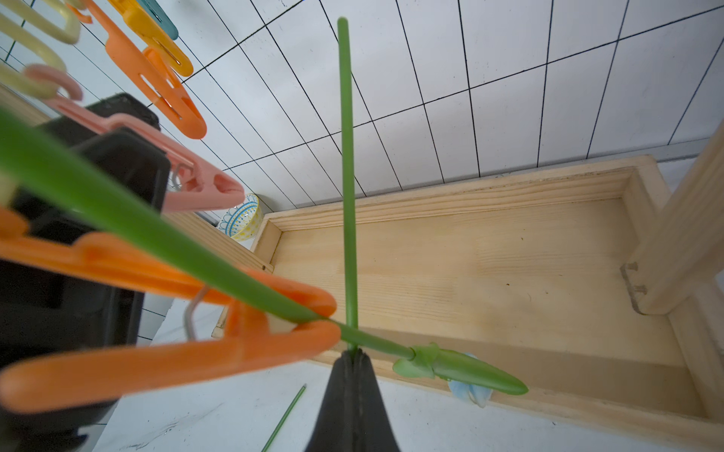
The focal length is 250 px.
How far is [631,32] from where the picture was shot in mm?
246

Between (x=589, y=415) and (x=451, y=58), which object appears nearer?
(x=589, y=415)

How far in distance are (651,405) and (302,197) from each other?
551 millimetres

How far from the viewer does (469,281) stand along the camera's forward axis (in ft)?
1.05

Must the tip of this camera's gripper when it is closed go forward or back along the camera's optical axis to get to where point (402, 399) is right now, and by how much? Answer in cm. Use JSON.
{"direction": "forward", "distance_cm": 19.8}

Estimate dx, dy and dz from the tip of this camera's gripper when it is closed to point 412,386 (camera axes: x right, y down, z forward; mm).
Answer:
(70, 123, 197)

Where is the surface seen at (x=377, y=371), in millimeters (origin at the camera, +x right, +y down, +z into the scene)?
(28, 149, 278)

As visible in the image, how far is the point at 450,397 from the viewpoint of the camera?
274 millimetres

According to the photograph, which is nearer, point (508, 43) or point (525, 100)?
point (508, 43)

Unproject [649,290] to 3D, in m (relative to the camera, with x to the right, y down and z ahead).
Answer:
(0.256, 0.052, 0.216)

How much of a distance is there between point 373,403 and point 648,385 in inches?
11.53

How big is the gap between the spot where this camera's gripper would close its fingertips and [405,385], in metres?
0.25

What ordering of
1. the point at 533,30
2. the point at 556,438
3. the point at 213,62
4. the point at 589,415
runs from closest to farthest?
the point at 589,415, the point at 556,438, the point at 533,30, the point at 213,62

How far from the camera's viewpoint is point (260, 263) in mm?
481

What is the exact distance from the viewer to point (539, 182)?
304mm

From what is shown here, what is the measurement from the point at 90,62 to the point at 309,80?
0.38 metres

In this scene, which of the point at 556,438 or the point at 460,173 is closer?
the point at 556,438

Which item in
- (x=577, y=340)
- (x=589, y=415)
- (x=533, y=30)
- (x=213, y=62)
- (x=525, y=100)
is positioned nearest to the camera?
(x=589, y=415)

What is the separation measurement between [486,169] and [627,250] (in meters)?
0.20

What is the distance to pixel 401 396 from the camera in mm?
296

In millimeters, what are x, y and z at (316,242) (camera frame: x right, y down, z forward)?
(-69, 30, 491)

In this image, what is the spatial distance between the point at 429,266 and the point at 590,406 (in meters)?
0.20

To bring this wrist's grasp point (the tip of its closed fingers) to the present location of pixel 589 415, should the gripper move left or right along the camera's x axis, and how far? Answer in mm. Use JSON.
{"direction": "right", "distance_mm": 176}

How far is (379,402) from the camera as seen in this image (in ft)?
0.23

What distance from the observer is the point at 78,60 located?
0.42m

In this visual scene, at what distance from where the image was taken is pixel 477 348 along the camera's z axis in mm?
280

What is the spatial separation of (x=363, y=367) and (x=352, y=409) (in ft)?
0.05
